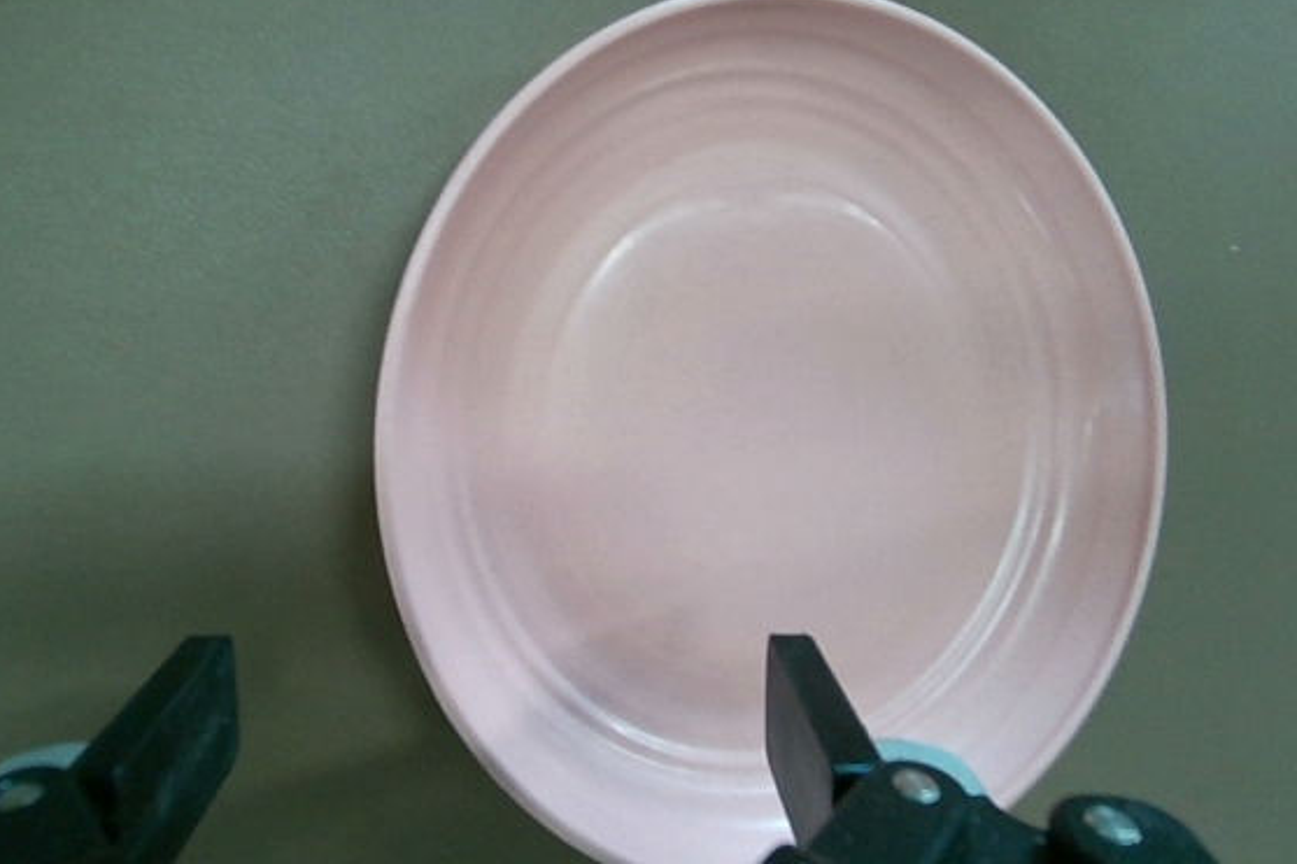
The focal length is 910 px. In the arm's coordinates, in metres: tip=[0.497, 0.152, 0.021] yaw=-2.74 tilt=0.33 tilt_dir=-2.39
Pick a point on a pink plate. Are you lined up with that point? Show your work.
Pink plate: pixel (771, 341)
Going straight down, the gripper lands at: (482, 628)
Error right in the picture ≈ 0.078 m
Error up in the picture ≈ 0.055 m
Picture right, in the arm's axes = (cos(yaw), sin(yaw)) = (cos(-2.74), sin(-2.74)) = (-0.920, -0.391)
Picture up, in the arm's axes = (-sin(yaw), cos(yaw)) = (0.391, -0.920)
Move = error right × picture right + error up × picture up = 0.078 × (-0.920, -0.391) + 0.055 × (0.391, -0.920) = (-0.050, -0.081) m
New position = tip + move = (0.497, 0.152) + (-0.050, -0.081) = (0.447, 0.071) m
Length of the move = √((-0.050)² + (-0.081)²) = 0.095 m
Lined up (within 0.02 m)? 0.095 ≥ 0.02, so no
